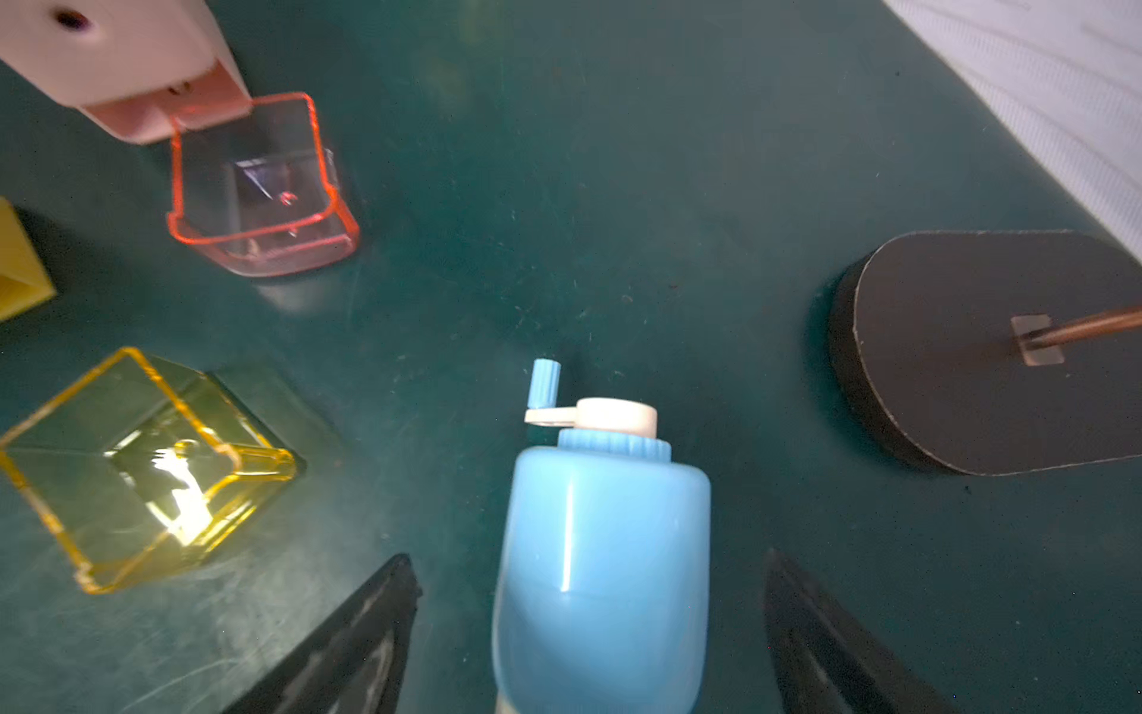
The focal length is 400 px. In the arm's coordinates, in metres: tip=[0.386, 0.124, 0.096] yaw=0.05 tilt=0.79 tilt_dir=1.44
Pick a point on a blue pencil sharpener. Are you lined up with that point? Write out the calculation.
Blue pencil sharpener: pixel (606, 556)
Spot straight below the gripper: (585, 577)
Gap right in the image ≈ 0.005 m
Gap up in the image ≈ 0.004 m
Image right, in the arm's axes = (cos(yaw), sin(yaw)) = (cos(0.05), sin(0.05)) = (0.999, 0.050)
Image up, in the arm's axes = (-sin(yaw), cos(yaw)) = (-0.050, 0.999)
Move = gap right × image right + gap up × image up = 0.005 × (0.999, 0.050) + 0.004 × (-0.050, 0.999) = (0.005, 0.004) m
New position = tip + move = (0.386, 0.124) + (0.005, 0.004) = (0.391, 0.128) m
Length of the move = √(0.005² + 0.004²) = 0.006 m
Lined up (within 0.02 m)? 0.006 < 0.02, so yes
